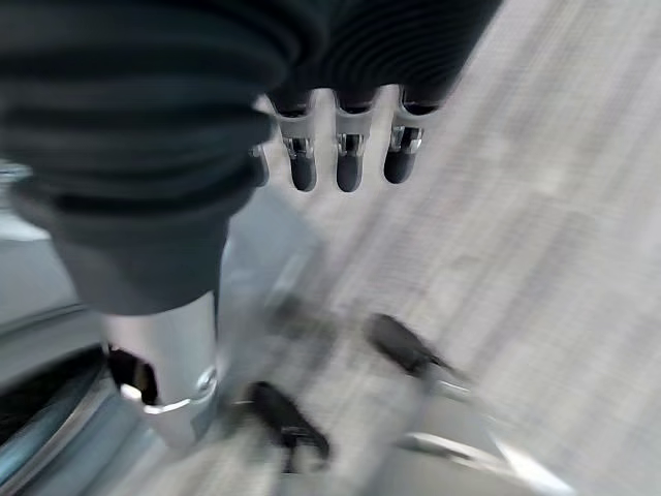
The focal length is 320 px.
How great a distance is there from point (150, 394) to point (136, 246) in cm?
11.6

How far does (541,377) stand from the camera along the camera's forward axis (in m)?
0.575

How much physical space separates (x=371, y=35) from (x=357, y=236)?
566 millimetres

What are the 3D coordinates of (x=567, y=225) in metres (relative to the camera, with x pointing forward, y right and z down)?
(0.576, 0.446, -0.067)

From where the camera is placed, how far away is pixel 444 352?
598mm

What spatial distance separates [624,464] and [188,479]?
0.800 metres

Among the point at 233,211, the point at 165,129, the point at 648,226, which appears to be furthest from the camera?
the point at 648,226

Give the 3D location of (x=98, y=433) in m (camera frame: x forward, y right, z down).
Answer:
(0.324, -0.214, 0.169)

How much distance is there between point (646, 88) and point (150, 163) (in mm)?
853

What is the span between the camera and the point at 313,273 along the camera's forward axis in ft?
2.088

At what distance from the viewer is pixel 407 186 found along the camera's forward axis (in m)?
0.616

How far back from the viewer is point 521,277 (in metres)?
0.584

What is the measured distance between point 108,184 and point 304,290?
0.589 m

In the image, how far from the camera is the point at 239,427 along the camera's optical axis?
653 millimetres

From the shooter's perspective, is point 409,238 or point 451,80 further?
point 409,238

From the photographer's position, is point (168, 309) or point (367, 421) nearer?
point (168, 309)

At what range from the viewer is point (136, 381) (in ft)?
0.369

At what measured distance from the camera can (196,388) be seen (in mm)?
163

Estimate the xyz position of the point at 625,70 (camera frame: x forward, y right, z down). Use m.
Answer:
(0.571, 0.555, -0.344)

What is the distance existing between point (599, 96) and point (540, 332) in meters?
0.432

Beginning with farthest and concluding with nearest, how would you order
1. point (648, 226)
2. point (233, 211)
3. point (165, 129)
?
point (648, 226)
point (233, 211)
point (165, 129)

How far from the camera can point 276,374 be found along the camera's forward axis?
0.644 metres

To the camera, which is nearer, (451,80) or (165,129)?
(165,129)
